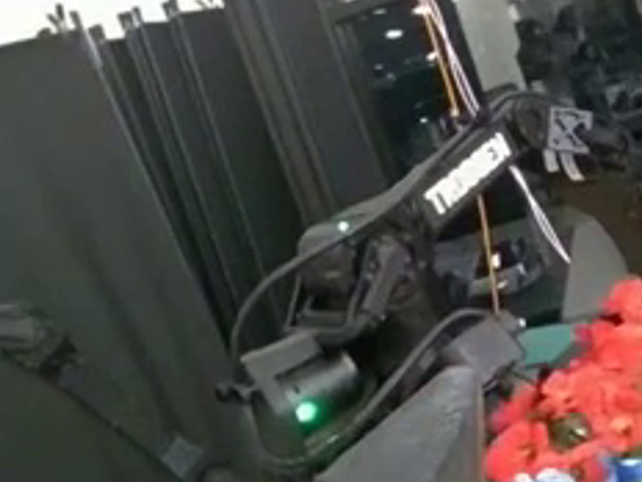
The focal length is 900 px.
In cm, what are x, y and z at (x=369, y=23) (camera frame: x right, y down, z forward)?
(20.5, -87.5, 365.1)

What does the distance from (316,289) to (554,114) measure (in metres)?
0.243

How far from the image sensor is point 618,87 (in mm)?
3472

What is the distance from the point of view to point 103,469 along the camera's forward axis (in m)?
2.632

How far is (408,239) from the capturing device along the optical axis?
61.1 cm

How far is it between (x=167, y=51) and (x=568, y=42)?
5.021ft

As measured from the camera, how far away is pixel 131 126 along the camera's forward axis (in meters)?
3.002

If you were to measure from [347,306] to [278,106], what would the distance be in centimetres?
35.2

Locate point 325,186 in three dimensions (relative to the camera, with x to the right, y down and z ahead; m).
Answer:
(0.008, -0.054, 0.920)

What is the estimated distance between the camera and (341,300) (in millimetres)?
608

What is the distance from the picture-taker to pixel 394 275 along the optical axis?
592 mm

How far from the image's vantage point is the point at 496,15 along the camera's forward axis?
3.541m

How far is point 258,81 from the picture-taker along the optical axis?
90.8cm

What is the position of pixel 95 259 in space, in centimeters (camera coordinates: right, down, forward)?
(-62.2, 5.2, 275.6)

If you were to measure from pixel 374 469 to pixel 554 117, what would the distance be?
2.152ft

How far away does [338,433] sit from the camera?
568mm
